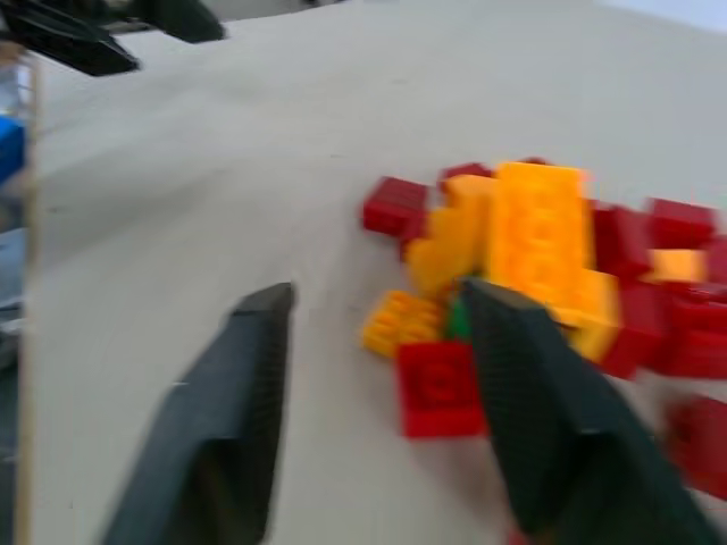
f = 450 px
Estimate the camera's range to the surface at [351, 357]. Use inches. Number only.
7.3

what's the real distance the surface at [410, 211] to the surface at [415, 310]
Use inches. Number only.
2.6

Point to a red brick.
[436, 387]

